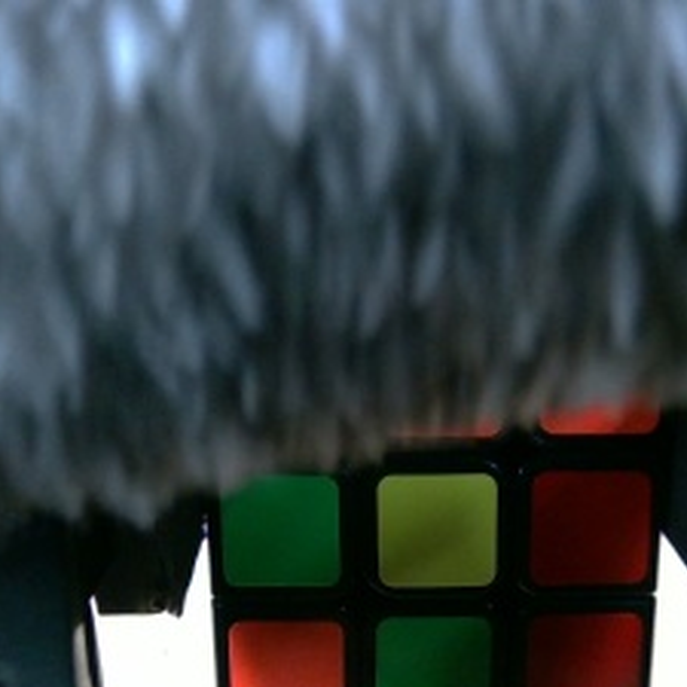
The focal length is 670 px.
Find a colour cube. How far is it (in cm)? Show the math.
Position in the image: (435, 575)
Endpoints: (212, 566), (654, 566)
Size in pixels = 654 - 212 = 442 px
Physical size ~ 5.7 cm
Depth = focal length * physical size / size in pixels = 670 * 5.7 / 442 = 8.6 cm
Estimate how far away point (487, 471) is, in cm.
8.3
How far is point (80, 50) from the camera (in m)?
0.06
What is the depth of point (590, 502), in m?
0.09
